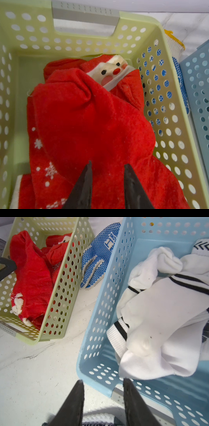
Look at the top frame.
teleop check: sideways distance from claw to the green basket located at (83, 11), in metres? Left: 0.030 metres.
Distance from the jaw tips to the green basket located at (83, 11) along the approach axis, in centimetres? ~11.4 centimetres.
